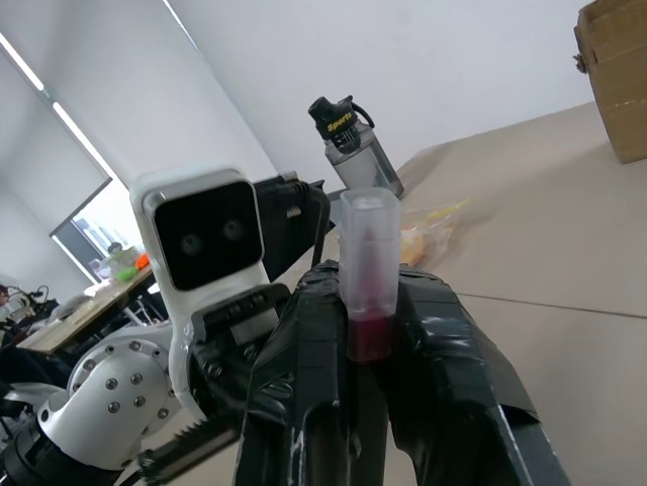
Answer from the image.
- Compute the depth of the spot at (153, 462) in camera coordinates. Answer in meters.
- 0.127 meters
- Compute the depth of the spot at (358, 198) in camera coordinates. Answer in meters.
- 0.069 meters
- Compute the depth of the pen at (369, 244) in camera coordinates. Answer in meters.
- 0.067 meters
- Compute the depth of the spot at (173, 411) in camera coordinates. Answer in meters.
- 0.219 meters
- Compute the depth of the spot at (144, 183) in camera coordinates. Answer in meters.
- 0.150 meters
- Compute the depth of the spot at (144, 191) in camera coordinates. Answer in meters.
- 0.148 meters
